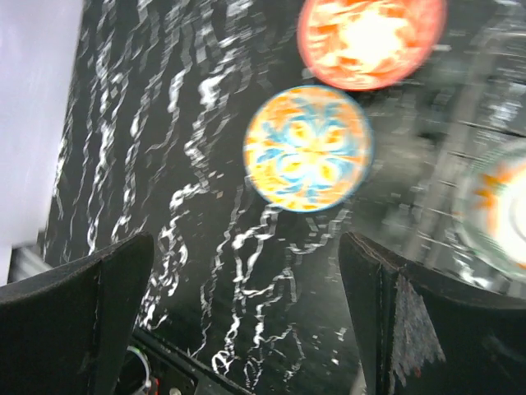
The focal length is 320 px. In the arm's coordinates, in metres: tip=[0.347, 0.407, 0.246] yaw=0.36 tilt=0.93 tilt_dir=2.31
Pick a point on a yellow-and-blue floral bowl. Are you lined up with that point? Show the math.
Yellow-and-blue floral bowl: at (307, 147)
Spot straight below the gripper: (342, 208)
Gap right in the image ≈ -0.036 m
Gap up in the image ≈ 0.065 m
Image right, in the arm's axes = (cos(yaw), sin(yaw)) = (cos(0.36), sin(0.36)) = (0.936, 0.352)
Image up, in the arm's axes = (-sin(yaw), cos(yaw)) = (-0.352, 0.936)
Move = gap right · image right + gap up · image up = -0.036 · (0.936, 0.352) + 0.065 · (-0.352, 0.936) = (-0.057, 0.048) m
Goal = tip + move = (0.347, 0.407) + (-0.057, 0.048) = (0.290, 0.455) m
Distance to move = √((-0.057)² + 0.048²) = 0.075 m
Lined up (within 0.02 m)? 0.075 ≥ 0.02, so no
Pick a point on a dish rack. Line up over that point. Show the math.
Dish rack: at (488, 106)
Spot straight below the gripper: (342, 208)
Gap right in the image ≈ 0.132 m
Gap up in the image ≈ 0.098 m
Image right, in the arm's axes = (cos(yaw), sin(yaw)) = (cos(0.36), sin(0.36)) = (0.936, 0.352)
Image up, in the arm's axes = (-sin(yaw), cos(yaw)) = (-0.352, 0.936)
Move = gap right · image right + gap up · image up = 0.132 · (0.936, 0.352) + 0.098 · (-0.352, 0.936) = (0.089, 0.138) m
Goal = tip + move = (0.347, 0.407) + (0.089, 0.138) = (0.436, 0.545) m
Distance to move = √(0.089² + 0.138²) = 0.164 m
Lined up already (within 0.02 m)? 0.164 ≥ 0.02, so no
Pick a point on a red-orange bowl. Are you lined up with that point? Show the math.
Red-orange bowl: at (342, 33)
Spot straight below the gripper: (342, 208)
Gap right in the image ≈ 0.003 m
Gap up in the image ≈ 0.176 m
Image right, in the arm's axes = (cos(yaw), sin(yaw)) = (cos(0.36), sin(0.36)) = (0.936, 0.352)
Image up, in the arm's axes = (-sin(yaw), cos(yaw)) = (-0.352, 0.936)
Move = gap right · image right + gap up · image up = 0.003 · (0.936, 0.352) + 0.176 · (-0.352, 0.936) = (-0.059, 0.166) m
Goal = tip + move = (0.347, 0.407) + (-0.059, 0.166) = (0.288, 0.573) m
Distance to move = √((-0.059)² + 0.166²) = 0.176 m
Lined up (within 0.02 m)? 0.176 ≥ 0.02, so no
